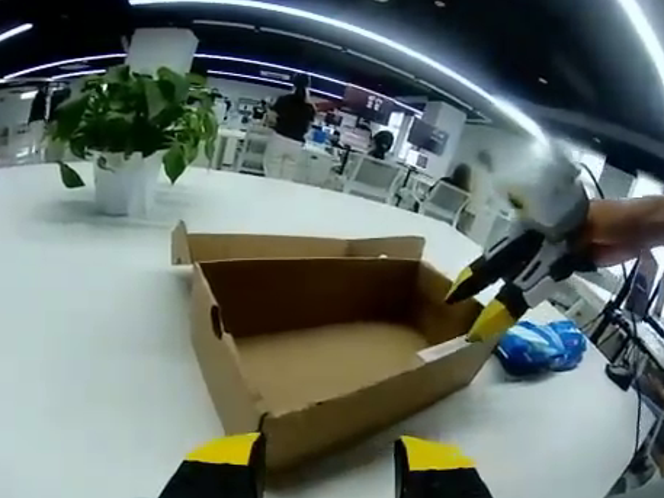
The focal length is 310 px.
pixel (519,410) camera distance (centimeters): 29.3
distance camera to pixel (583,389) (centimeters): 37.0
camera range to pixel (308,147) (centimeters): 296.1
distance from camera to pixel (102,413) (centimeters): 15.9
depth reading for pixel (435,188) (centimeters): 290.3
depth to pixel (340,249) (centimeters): 51.4
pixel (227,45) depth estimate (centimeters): 450.4
